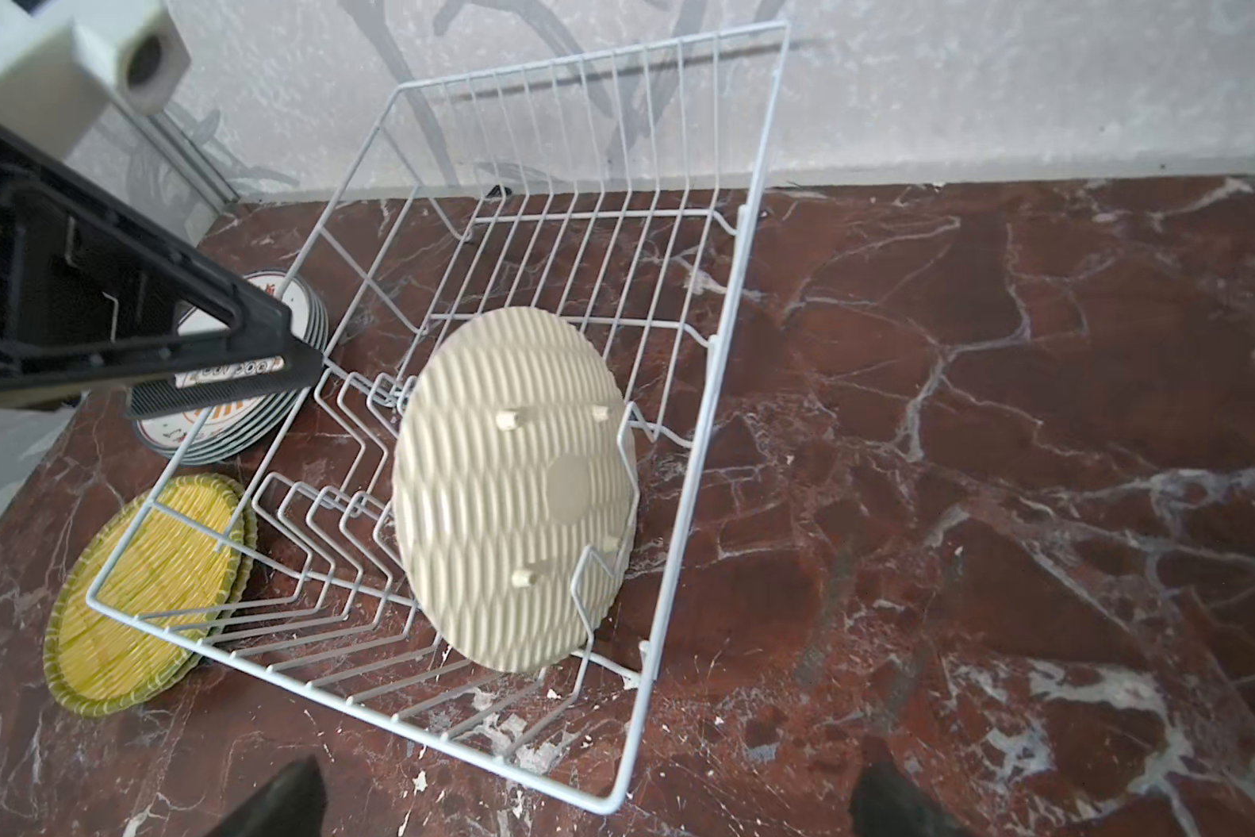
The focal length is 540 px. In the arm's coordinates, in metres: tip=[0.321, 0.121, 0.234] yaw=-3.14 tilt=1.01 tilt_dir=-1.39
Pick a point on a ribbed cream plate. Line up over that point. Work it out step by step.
Ribbed cream plate: pixel (512, 484)
Going straight down, the gripper lands at: (701, 800)
Gap right in the image ≈ -0.064 m
Gap up in the image ≈ 0.119 m
Image right, in the arm's axes = (cos(yaw), sin(yaw)) = (cos(-3.14), sin(-3.14)) = (-1.000, -0.002)
Image up, in the arm's axes = (-sin(yaw), cos(yaw)) = (0.002, -1.000)
Move = gap right × image right + gap up × image up = -0.064 × (-1.000, -0.002) + 0.119 × (0.002, -1.000) = (0.064, -0.119) m
Target = tip + move = (0.321, 0.121) + (0.064, -0.119) = (0.385, 0.002) m
Length of the move = √(0.064² + (-0.119)²) = 0.135 m
Lined up to begin with (within 0.02 m)? 0.135 ≥ 0.02, so no
